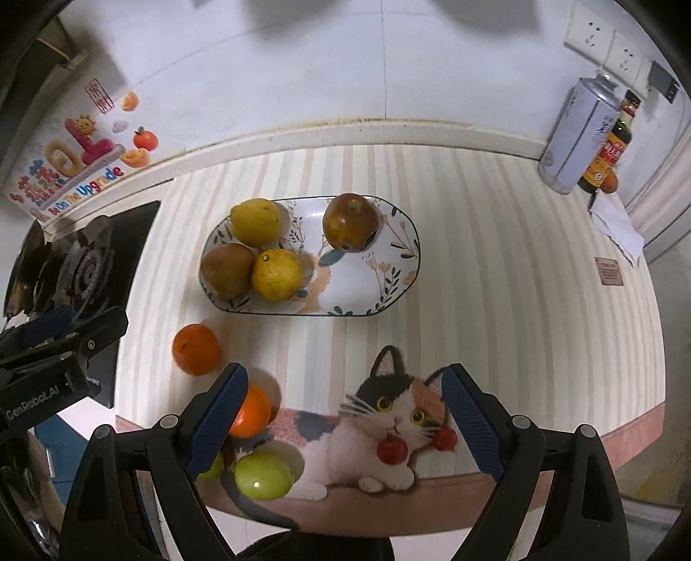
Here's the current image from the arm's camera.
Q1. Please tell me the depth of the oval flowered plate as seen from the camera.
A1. About 0.303 m

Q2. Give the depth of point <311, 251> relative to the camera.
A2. About 0.325 m

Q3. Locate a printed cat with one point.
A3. <389, 423>

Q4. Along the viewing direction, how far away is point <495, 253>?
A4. About 0.304 m

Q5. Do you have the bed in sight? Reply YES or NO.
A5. NO

